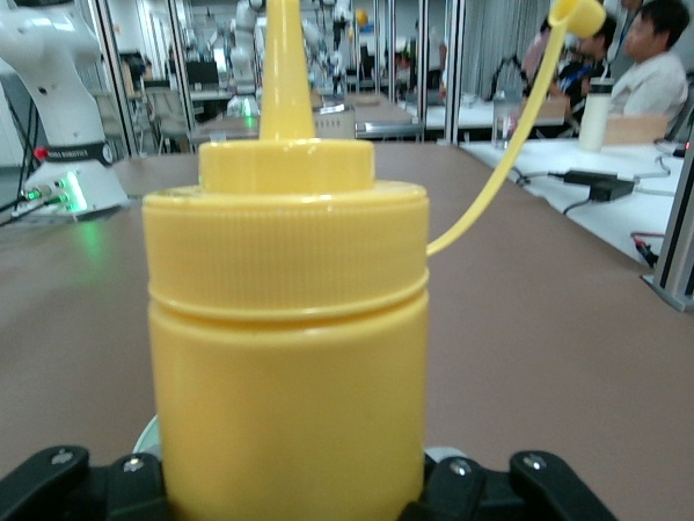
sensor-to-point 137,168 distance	139.4 centimetres
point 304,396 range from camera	7.4 centimetres
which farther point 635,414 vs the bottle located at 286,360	Point 635,414
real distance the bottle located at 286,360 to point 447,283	56.1 centimetres
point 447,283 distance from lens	61.3 centimetres
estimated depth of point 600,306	54.1 centimetres
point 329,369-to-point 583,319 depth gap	44.4 centimetres
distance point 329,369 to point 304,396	0.6 centimetres
